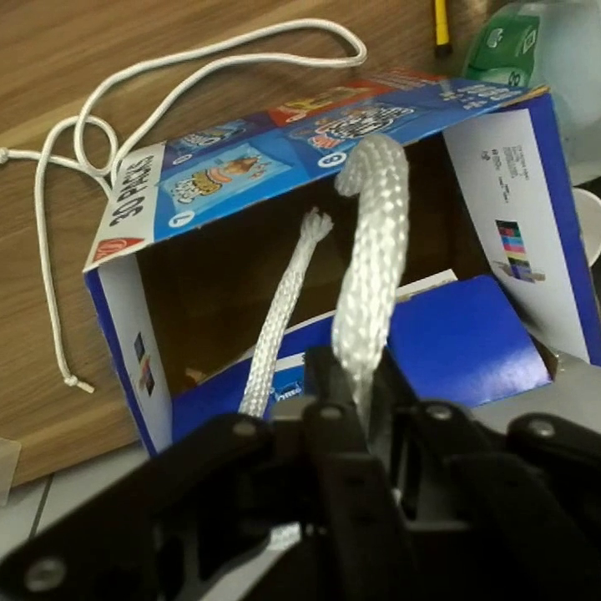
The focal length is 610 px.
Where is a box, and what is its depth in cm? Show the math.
Pixel: (220, 189)
Edges: (92, 295), (572, 203)
Apparent size = sqrt((572 - 92)**2 + (295 - 203)**2) = 489 px
Physical size ~ 25.0 cm
Depth = focal length * physical size / apparent size = 610 * 25.0 / 489 = 31.2 cm
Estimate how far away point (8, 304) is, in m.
0.577
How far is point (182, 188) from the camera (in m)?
0.354
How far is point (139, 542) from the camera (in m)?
0.091
